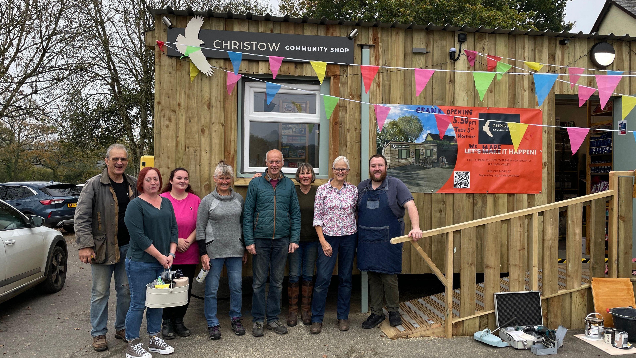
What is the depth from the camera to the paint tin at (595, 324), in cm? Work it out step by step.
Opposite edges: (594, 312), (594, 339)
Real size across the line of sight: about 26.8 cm
Size in pixels = 339 - 312 = 27 px
Focal length: about 410 px
Depth = focal length * real size / size in pixels = 410 * 26.8 / 27 = 407.0 cm
